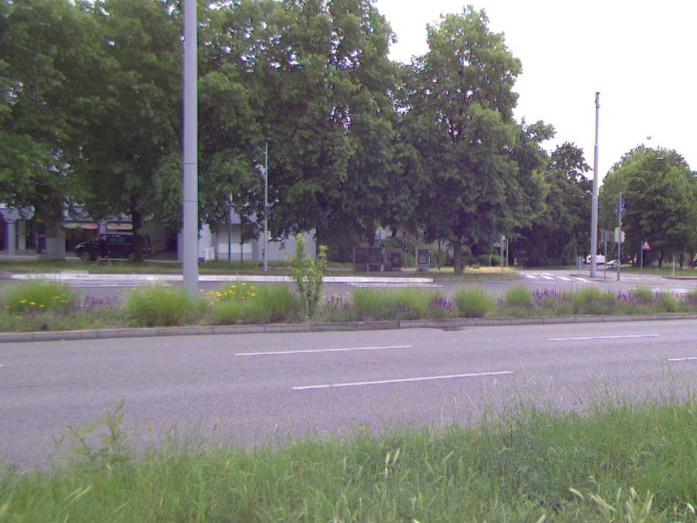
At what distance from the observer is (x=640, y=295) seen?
19189mm

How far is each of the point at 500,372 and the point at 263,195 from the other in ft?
90.9

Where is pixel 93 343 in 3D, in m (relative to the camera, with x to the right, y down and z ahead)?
(-4.01, 1.27, 11.23)

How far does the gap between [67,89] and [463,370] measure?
29.0 m

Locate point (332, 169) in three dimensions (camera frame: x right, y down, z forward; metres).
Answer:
(-0.70, -4.37, 32.62)

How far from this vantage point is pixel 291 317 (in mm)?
14582

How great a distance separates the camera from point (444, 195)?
34560mm

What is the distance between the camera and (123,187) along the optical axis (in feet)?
106

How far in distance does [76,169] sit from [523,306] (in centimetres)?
2319

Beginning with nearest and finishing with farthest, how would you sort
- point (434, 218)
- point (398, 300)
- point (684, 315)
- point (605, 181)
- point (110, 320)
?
point (110, 320), point (398, 300), point (684, 315), point (434, 218), point (605, 181)

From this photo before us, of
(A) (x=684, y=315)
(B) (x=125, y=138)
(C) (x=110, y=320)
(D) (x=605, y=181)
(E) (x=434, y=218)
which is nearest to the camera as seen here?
(C) (x=110, y=320)

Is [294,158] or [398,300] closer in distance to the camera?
[398,300]

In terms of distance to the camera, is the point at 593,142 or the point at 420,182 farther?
the point at 593,142

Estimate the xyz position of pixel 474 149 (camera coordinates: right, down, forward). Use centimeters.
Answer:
(629, -535, 3168)

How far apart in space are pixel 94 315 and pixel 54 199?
67.3 ft

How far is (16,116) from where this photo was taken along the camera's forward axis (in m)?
28.7

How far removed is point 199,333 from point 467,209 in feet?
79.5

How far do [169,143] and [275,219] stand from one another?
5752 millimetres

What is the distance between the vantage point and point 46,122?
29.0 m

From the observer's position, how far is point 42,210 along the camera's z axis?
32306 mm

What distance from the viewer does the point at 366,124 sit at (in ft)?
105

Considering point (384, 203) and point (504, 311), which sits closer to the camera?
point (504, 311)

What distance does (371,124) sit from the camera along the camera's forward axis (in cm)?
3133
